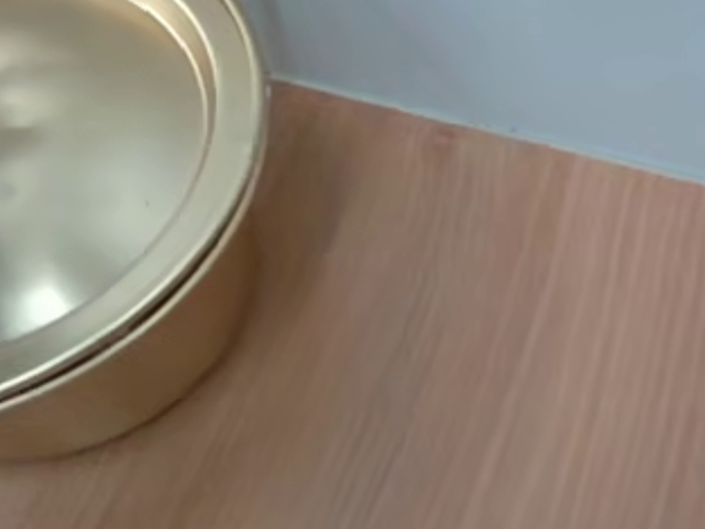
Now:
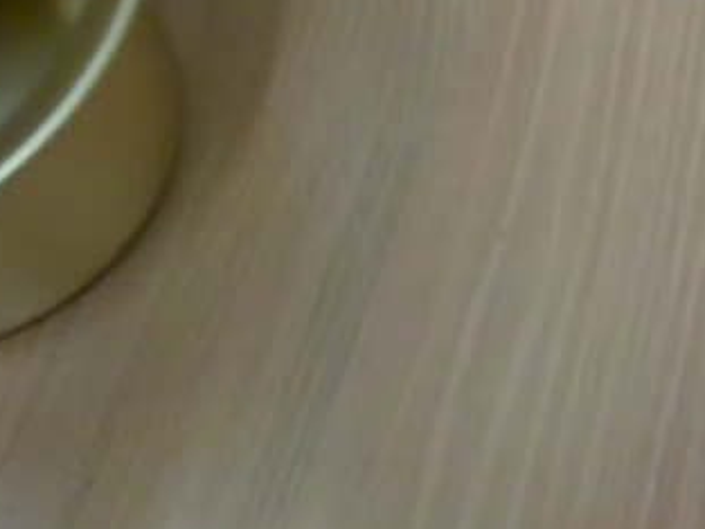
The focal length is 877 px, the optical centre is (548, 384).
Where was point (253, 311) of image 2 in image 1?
[307, 435]
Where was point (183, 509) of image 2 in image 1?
out of view
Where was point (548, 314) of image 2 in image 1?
[555, 448]
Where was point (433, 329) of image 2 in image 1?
[458, 457]
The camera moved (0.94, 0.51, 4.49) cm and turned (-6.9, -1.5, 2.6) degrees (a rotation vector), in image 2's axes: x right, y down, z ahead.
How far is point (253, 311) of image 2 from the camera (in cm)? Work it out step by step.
In image 1: (307, 435)
Lens distortion: small
With the camera's turn undone = (307, 435) rotated by (6.9, 1.5, -2.6) degrees = (332, 340)
Shift in x = 332 − 253 = 79 px
Pixels from centre = 332 − 548 = -216 px
Depth = (focal length × move right − pixels from centre × move ahead) ÷ shift = (877 × 0.94 − (-216) × 4.49) ÷ 79 = (824.38 − (-969.84)) ÷ 79 = 1794.22 ÷ 79 = 22.7 cm
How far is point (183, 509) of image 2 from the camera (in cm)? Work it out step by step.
In image 1: out of view, so can't triangulate
Depth by eye ≈ 21.1 cm
